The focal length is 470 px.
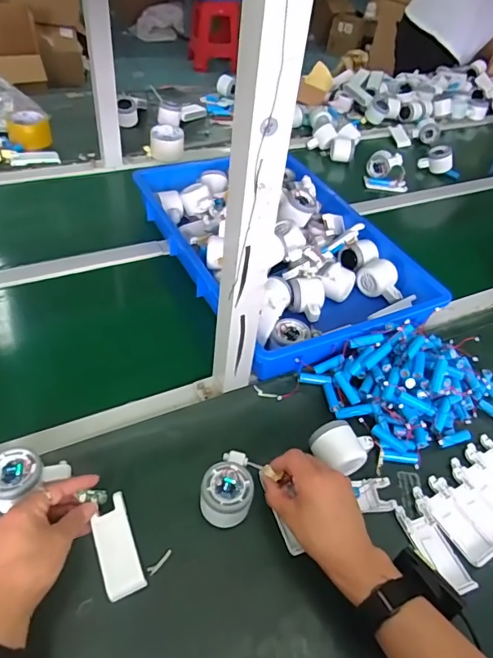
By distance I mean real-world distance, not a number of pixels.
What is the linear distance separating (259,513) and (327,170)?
3.450ft

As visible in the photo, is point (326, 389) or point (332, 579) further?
point (326, 389)

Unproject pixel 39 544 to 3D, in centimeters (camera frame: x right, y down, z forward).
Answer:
(-19.2, 20.0, 43.1)

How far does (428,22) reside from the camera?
6.301 ft

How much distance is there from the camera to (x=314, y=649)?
46.7 cm

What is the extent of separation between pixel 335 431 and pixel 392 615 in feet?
0.72

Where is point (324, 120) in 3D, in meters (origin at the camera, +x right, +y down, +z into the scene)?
(0.231, -0.617, 1.376)

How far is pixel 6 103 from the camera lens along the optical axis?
121.6 centimetres

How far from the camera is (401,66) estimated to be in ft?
7.17

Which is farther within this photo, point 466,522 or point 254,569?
point 466,522

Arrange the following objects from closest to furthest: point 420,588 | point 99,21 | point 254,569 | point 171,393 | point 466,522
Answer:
1. point 420,588
2. point 254,569
3. point 466,522
4. point 171,393
5. point 99,21

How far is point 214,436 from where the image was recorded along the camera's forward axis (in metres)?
0.61

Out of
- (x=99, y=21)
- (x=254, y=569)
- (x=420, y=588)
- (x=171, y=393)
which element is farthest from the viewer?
(x=99, y=21)

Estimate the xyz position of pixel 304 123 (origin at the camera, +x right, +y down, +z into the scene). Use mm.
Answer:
(181, -636, 1440)

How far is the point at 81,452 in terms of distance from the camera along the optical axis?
0.59 metres

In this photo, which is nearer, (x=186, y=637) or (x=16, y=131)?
(x=186, y=637)

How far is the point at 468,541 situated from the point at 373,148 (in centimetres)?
125.3

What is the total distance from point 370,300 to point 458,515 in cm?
39.4

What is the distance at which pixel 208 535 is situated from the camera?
52.9 centimetres

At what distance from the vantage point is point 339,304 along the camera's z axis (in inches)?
32.72

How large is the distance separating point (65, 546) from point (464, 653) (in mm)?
377

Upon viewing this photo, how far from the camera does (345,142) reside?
127.6cm

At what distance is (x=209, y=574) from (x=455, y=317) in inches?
23.93
